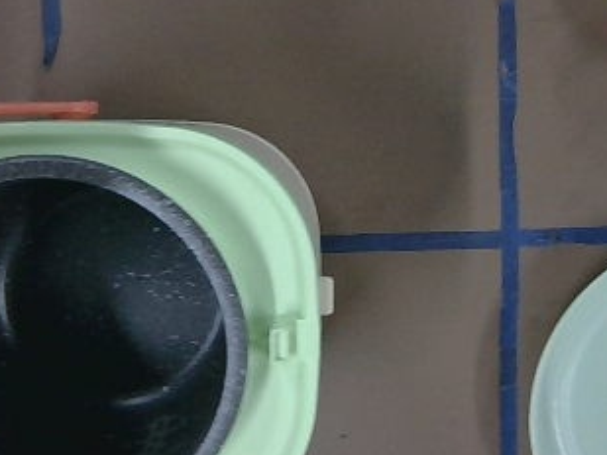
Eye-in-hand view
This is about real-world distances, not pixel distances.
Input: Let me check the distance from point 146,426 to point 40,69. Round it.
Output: About 0.20 m.
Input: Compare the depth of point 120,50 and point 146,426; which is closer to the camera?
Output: Point 146,426.
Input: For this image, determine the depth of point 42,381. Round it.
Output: About 0.45 m.
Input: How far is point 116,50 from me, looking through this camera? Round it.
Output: About 0.50 m.
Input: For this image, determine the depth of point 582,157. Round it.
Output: About 0.49 m.
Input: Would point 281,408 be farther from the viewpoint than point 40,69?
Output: No.
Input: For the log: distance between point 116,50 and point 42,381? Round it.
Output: About 0.18 m.
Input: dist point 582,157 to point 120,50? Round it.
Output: About 0.26 m.
